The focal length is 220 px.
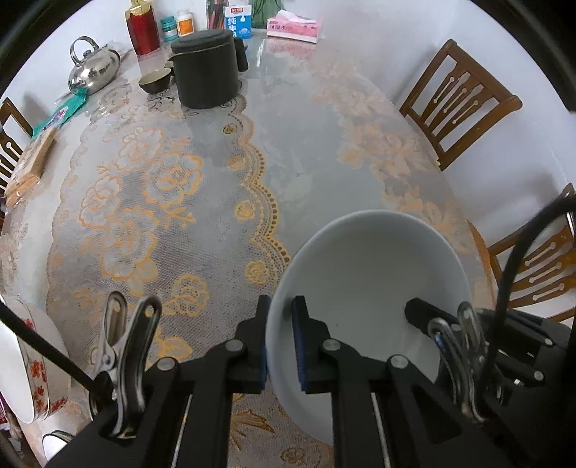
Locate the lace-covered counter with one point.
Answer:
(151, 216)

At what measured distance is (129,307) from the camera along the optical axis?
0.16 metres

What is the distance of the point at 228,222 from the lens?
0.20 meters

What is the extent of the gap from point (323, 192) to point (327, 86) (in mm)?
232

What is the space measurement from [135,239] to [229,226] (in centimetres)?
9.7

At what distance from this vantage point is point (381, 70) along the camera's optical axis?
0.71 metres

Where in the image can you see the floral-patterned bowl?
(32,364)

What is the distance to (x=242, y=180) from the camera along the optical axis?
213 mm

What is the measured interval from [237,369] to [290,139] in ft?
0.79

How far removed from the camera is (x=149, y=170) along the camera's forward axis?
0.21 metres

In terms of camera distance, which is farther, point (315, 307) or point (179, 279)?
point (179, 279)

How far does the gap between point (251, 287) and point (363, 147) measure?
8.55 inches

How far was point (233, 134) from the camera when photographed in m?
0.24

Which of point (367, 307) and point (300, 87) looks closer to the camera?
point (367, 307)

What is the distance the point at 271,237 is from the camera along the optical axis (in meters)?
0.20

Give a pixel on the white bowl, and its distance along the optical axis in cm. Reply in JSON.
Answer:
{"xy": [371, 274], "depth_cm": 13.6}

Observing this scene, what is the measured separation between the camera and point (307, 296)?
0.13m

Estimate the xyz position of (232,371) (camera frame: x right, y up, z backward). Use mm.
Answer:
(-16, -45, -68)

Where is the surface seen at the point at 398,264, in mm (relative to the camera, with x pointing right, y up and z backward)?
(79, -12, -130)

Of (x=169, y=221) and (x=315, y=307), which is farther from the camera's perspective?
(x=169, y=221)
